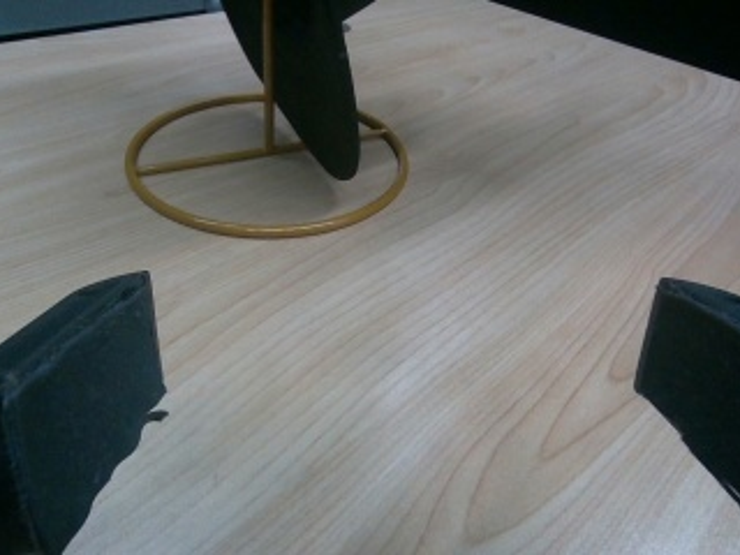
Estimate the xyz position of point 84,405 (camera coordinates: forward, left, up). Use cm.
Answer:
(6.9, 4.1, -1.8)

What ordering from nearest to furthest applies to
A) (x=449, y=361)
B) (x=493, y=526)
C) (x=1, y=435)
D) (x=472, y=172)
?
(x=1, y=435)
(x=493, y=526)
(x=449, y=361)
(x=472, y=172)

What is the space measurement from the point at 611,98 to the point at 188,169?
13.31 inches

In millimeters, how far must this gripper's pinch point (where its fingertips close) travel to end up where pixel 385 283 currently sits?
106

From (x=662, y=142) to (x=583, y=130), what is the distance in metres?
0.054

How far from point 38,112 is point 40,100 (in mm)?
16

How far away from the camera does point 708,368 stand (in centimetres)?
7.7

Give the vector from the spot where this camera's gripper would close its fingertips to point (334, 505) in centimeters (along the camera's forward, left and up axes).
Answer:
(3.3, 1.6, -6.0)

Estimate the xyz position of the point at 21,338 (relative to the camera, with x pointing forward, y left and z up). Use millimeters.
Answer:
(66, 47, -8)

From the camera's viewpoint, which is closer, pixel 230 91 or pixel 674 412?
pixel 674 412

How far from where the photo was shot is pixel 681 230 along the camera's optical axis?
0.905ft

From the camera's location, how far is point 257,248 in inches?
8.93

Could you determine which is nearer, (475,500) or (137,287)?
(137,287)

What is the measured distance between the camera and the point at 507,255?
9.57 inches

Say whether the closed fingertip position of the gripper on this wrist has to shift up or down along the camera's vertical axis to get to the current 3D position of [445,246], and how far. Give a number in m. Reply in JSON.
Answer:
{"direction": "up", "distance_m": 0.022}

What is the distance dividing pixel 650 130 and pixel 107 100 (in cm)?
38.3

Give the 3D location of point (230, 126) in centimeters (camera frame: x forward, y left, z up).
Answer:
(31.2, 8.9, 9.6)

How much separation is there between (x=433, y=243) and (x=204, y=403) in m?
0.130

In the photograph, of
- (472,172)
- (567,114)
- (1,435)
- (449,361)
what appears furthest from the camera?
(567,114)

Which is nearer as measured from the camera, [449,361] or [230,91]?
[449,361]

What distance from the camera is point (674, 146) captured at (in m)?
0.356

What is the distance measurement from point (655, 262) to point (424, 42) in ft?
1.056

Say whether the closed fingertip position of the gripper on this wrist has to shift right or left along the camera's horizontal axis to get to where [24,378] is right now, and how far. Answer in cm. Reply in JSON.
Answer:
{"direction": "left", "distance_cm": 4.8}

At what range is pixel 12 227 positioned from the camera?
0.220 metres

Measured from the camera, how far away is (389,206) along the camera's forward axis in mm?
263

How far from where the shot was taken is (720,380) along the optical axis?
7.6cm

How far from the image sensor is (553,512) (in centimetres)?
15.1
